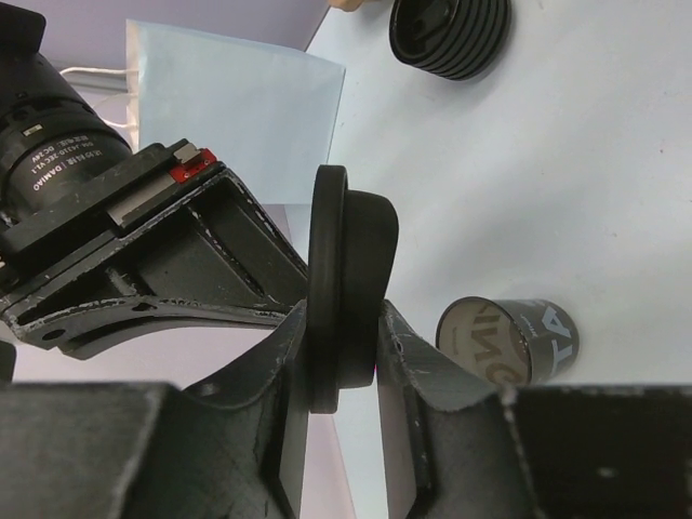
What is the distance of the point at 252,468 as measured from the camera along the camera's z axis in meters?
0.06

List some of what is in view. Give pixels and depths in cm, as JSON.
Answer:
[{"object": "black lid", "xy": [348, 292], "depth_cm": 12.9}]

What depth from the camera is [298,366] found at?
99 millimetres

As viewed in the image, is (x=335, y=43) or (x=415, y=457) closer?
(x=415, y=457)

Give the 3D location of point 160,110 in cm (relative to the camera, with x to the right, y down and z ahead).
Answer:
(-22.7, -18.2, 50.2)

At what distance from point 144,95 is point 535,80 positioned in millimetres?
420

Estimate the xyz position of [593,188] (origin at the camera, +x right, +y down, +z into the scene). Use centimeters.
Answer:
(19.1, -5.8, 32.8)

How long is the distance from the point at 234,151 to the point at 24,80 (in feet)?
1.29

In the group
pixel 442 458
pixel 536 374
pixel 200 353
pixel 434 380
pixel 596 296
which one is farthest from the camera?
pixel 200 353

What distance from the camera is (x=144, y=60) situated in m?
0.47

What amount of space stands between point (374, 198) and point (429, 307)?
1.200 ft

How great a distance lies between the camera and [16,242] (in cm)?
15.0

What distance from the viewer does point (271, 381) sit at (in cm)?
8.1

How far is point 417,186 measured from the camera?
1.614ft

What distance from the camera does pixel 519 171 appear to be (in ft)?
1.25

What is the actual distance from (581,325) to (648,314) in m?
0.05

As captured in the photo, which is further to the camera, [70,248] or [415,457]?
[70,248]

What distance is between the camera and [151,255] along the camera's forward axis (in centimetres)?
17.5
